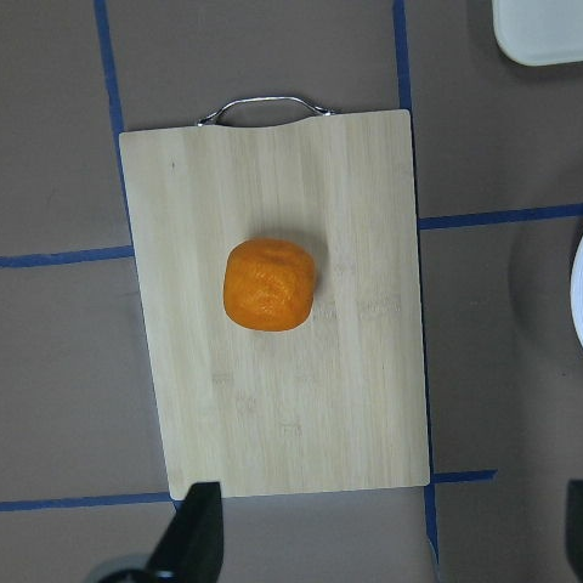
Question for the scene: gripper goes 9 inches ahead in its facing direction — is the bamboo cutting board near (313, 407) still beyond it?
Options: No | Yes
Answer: Yes
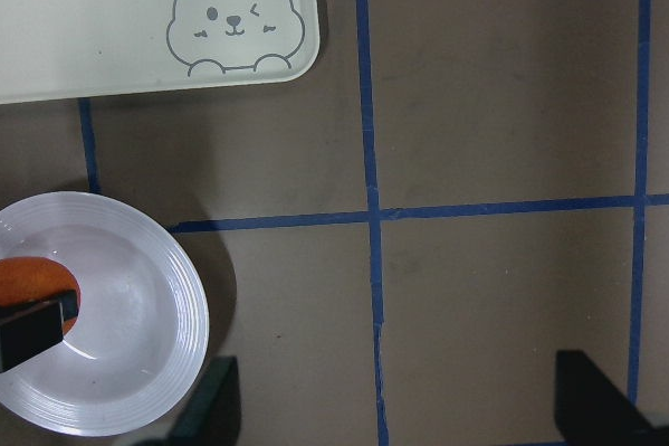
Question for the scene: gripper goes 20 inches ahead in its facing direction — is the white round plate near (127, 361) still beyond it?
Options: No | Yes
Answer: No
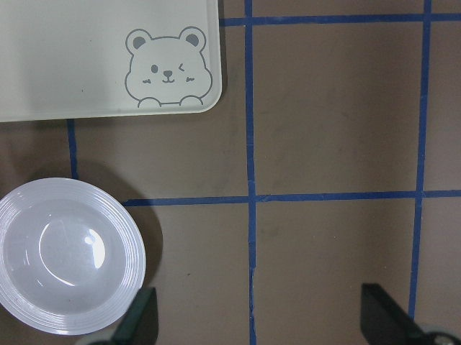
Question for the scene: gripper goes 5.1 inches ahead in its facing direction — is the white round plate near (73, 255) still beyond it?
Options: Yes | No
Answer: Yes
